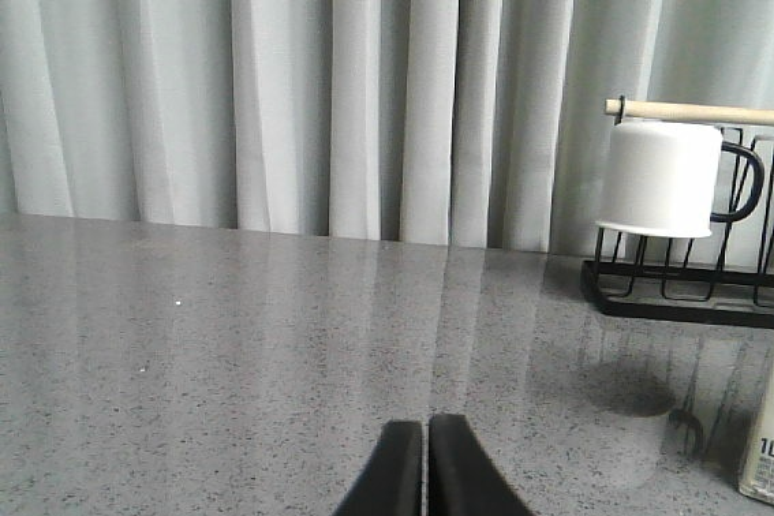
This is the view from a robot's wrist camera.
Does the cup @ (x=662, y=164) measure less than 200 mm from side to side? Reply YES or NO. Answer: YES
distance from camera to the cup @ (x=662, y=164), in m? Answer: Close to 0.531 m.
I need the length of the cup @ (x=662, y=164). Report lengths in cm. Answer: I make the cup @ (x=662, y=164) about 12.5 cm.
